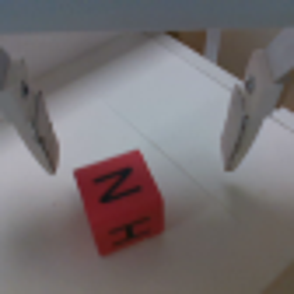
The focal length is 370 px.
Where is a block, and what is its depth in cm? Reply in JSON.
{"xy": [127, 204], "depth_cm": 15.5}
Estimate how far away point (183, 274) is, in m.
0.180
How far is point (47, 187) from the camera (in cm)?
21.2
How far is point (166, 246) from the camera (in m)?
0.187
